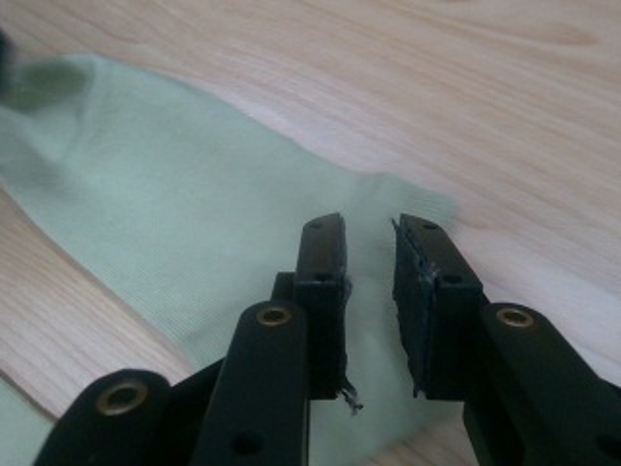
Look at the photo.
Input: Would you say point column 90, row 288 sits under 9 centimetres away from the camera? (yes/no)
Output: no
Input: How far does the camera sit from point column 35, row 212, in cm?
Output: about 15.3 centimetres
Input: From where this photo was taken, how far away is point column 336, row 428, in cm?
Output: about 11.9 centimetres
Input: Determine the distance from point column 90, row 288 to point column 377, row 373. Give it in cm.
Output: about 9.8 centimetres
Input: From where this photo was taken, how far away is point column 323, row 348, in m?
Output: about 0.075 metres
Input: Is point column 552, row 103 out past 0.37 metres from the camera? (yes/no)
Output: no
